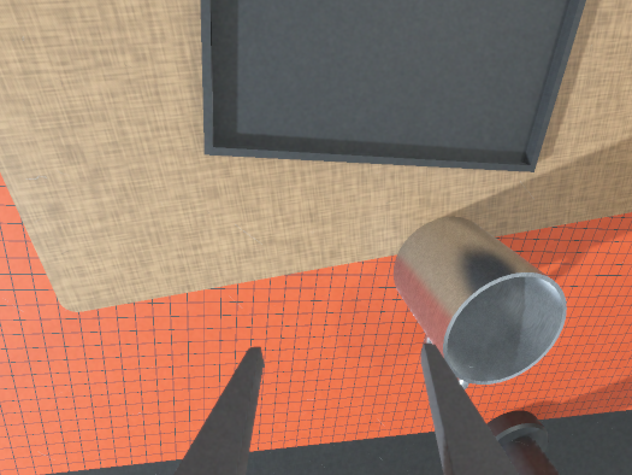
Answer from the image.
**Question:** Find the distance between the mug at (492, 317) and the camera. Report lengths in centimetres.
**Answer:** 32.6 cm

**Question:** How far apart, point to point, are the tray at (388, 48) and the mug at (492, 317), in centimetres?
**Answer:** 22.7 cm

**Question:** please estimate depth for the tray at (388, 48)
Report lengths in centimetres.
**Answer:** 26.1 cm

